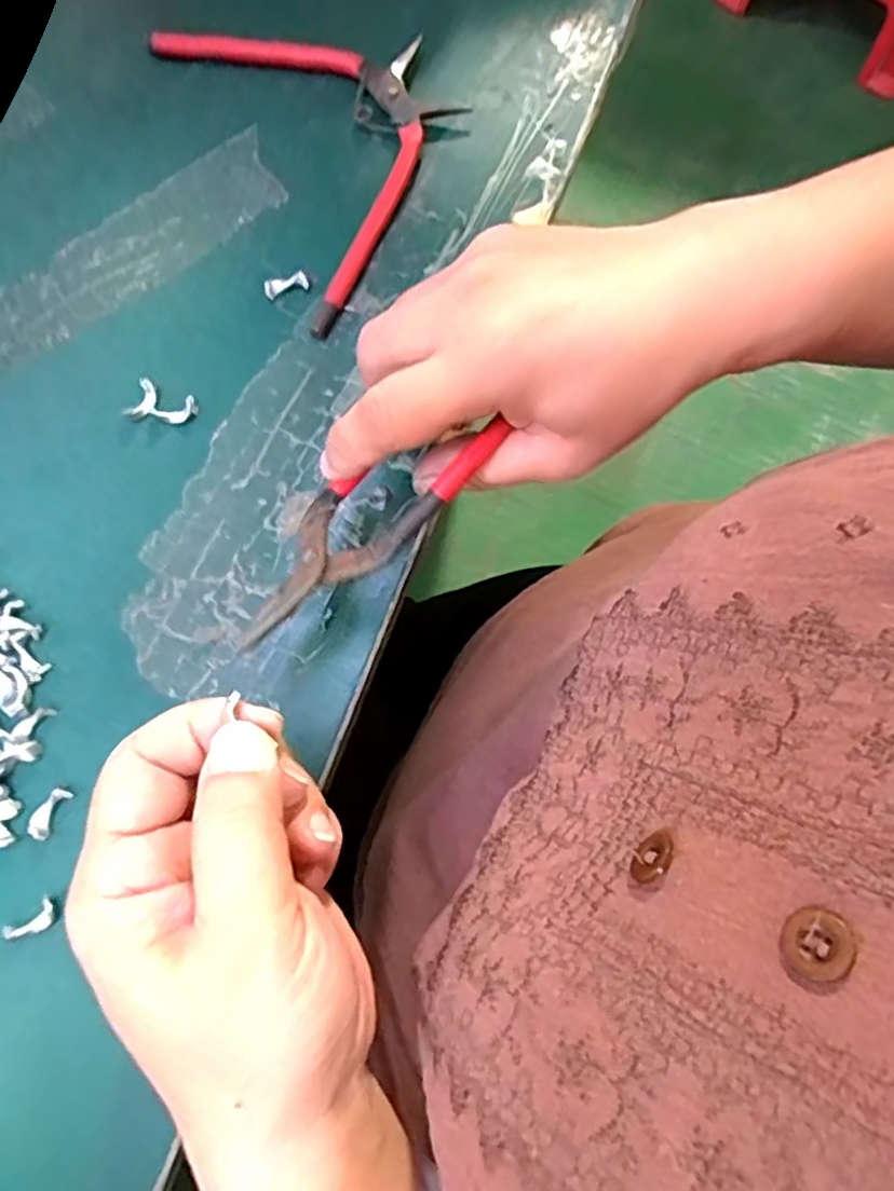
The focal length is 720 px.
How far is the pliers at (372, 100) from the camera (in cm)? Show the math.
Opposite edges: (151, 34), (326, 337)
Physical size across the line of sight ≈ 15.9 cm
Size in pixels = √((326 - 151)² + (337 - 34)²) = 350 px
Distance from the camera = focal length · physical size / size in pixels = 720 · 15.9 / 350 = 32.7 cm
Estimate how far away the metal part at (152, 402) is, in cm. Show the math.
Opposite edges: (139, 386), (198, 410)
Physical size across the line of sight ≈ 2.7 cm
Size in pixels = √((198 - 139)² + (410 - 386)²) = 64 px
Distance from the camera = focal length · physical size / size in pixels = 720 · 2.7 / 64 = 30.4 cm
